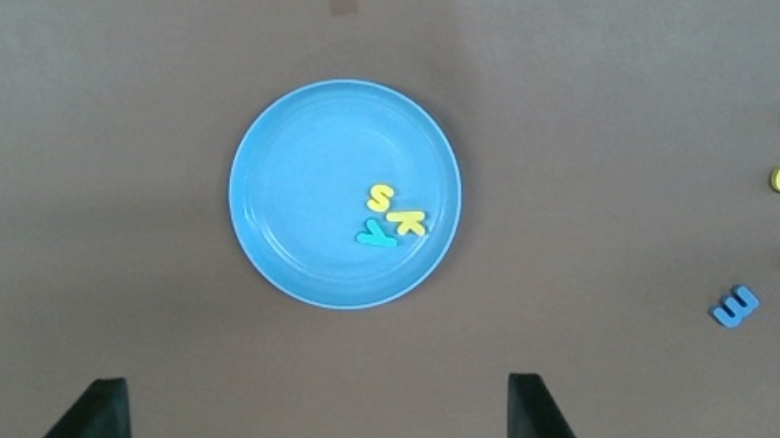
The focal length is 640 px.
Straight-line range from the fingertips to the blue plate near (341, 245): 15.8 in.
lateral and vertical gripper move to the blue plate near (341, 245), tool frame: Left: 0.3 in, down: 2.4 in.
